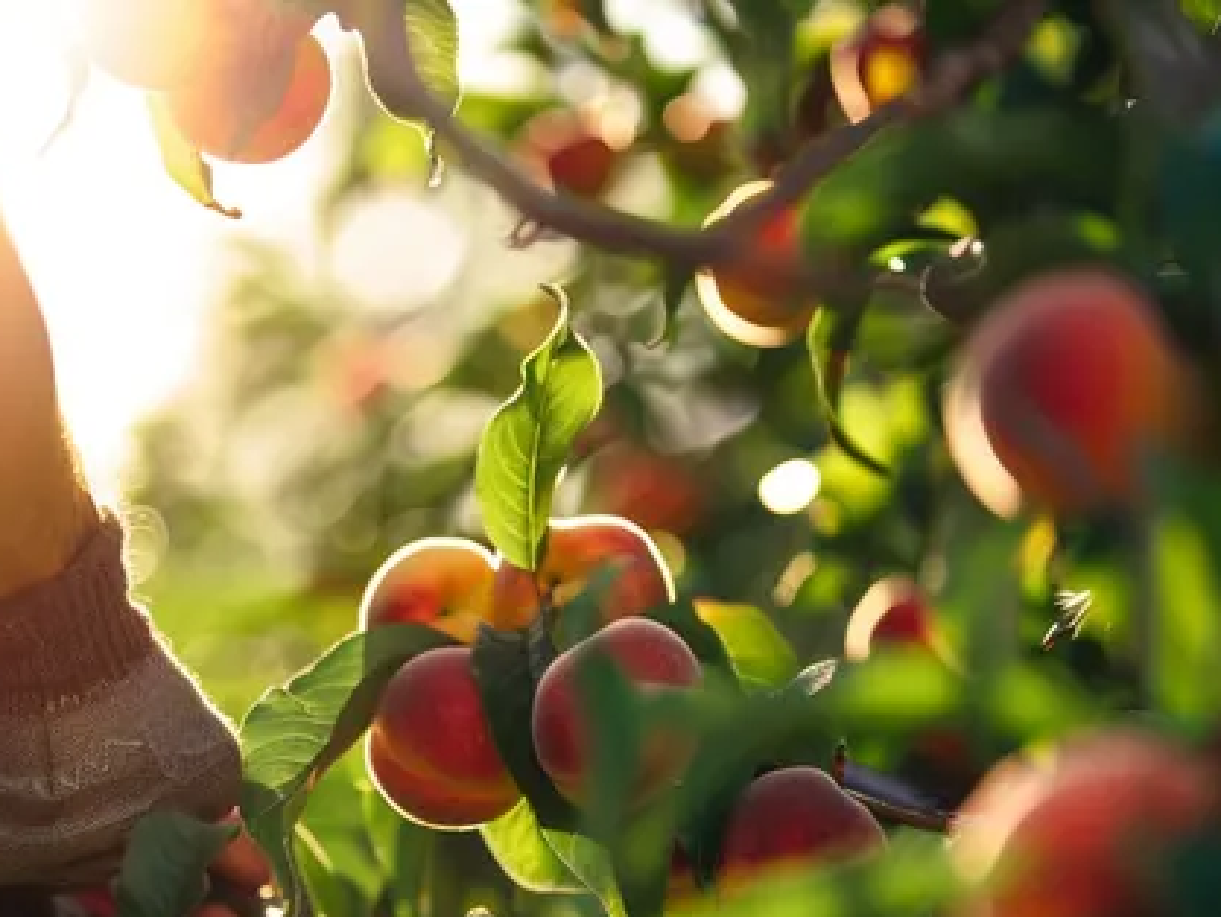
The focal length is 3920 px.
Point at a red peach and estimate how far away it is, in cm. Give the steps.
Position in the image: (1067, 395)
Edge pixels: (965, 483), (1158, 316)
Size in the image = √((1158 - 965)² + (483 - 316)²) = 255 px
Physical size ≈ 5.8 cm
Distance = focal length · physical size / size in the image = 3920 · 5.8 / 255 = 89.2 cm
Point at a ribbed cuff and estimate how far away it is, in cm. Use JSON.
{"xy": [39, 635], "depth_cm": 132.5}
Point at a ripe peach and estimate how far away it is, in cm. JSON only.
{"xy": [1088, 883], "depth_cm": 87.7}
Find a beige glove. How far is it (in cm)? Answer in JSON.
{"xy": [54, 731], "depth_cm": 132.7}
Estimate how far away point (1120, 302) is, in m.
0.891
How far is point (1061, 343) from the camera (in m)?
0.891
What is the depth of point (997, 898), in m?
0.878
